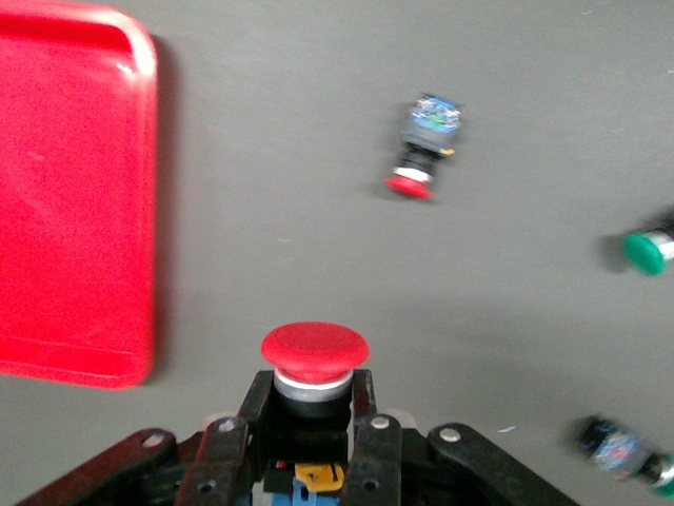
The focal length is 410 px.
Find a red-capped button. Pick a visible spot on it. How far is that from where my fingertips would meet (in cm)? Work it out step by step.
Where the fingertips would meet: pixel (314, 412), depth ≈ 16.4 cm
Red-capped button: pixel (312, 352), depth ≈ 13.9 cm
Forward = object depth - fingertip depth = 13.9 - 16.4 = -2.5 cm
Right of the fingertips ≈ 0.1 cm
Down from the fingertips ≈ -3.0 cm
Distance = √(forward² + right² + down²) = √((-2.5)² + 0.1² + (-3.0)²) = 3.9 cm
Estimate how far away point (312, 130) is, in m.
0.35
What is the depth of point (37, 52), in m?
0.36
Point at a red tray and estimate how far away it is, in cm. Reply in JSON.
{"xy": [78, 62], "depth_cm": 35.6}
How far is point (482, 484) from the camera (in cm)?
9.1
